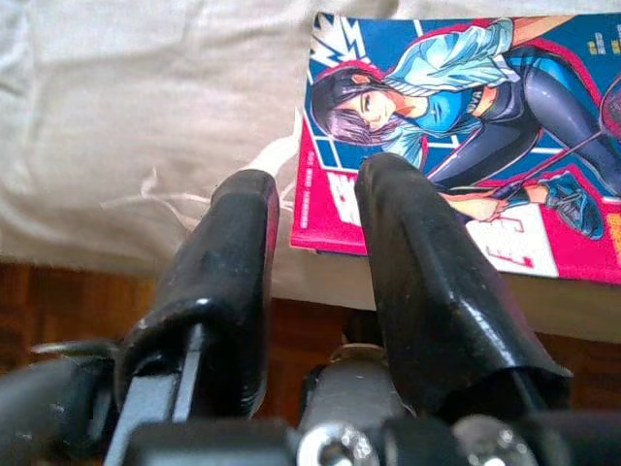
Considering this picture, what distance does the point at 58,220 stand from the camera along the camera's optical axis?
0.282 meters

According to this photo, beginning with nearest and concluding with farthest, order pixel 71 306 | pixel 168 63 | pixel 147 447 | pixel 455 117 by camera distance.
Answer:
pixel 147 447 → pixel 455 117 → pixel 168 63 → pixel 71 306

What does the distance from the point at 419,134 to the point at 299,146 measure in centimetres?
7.2

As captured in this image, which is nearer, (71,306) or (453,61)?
(453,61)

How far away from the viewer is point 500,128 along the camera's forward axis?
0.215 meters

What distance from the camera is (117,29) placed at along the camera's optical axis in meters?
0.261

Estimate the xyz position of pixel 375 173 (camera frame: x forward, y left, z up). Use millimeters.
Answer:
(91, -16, 13)

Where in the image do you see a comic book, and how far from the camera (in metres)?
(466, 116), 0.219 metres

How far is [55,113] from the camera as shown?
27.0cm

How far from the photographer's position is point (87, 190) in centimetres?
26.9

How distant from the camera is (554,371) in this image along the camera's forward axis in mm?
61

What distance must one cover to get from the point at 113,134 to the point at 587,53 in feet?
0.958

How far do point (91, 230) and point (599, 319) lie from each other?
1.120 feet

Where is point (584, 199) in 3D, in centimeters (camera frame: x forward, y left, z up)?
(20.7, -15.1, 1.6)

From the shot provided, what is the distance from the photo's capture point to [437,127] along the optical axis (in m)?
0.222

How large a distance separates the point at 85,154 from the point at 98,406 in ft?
0.696

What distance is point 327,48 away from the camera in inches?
9.21

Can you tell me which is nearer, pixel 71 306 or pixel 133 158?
pixel 133 158
